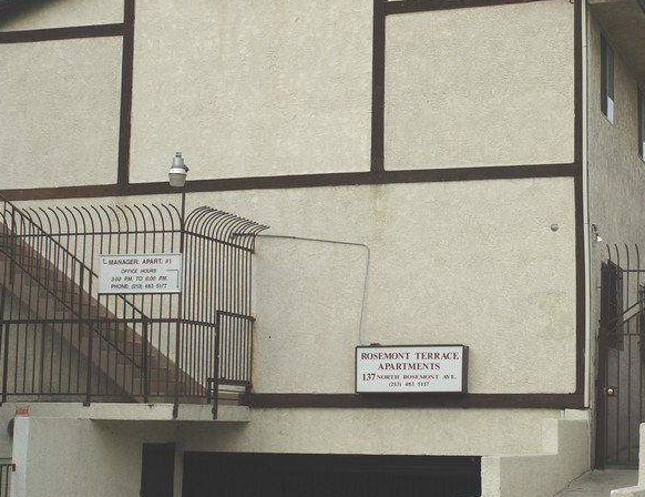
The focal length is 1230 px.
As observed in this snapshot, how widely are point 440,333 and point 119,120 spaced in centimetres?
579

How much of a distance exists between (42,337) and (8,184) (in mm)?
3466

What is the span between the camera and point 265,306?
16.9 m

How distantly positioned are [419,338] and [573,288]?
2107 mm

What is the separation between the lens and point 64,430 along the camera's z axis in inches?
568

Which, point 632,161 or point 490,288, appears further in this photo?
point 632,161

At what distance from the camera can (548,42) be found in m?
16.0

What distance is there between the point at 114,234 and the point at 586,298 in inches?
263

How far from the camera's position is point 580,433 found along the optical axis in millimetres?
15025

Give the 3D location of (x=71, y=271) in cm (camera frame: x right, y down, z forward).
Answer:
(-357, 32, 1761)

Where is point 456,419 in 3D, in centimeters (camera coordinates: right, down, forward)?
(170, 218, 1579)

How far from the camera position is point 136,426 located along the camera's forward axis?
15921 millimetres

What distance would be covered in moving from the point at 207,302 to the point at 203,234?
0.88 m

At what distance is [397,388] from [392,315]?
97cm

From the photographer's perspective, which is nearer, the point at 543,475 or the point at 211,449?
the point at 543,475

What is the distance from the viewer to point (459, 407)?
15808 millimetres

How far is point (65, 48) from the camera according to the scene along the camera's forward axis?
18.6 metres

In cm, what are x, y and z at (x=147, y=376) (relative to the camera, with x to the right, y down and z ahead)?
(-213, 156, 1512)

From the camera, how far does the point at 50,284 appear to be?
16.8 metres

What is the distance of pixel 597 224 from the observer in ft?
53.6

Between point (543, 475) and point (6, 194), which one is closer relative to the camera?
point (543, 475)
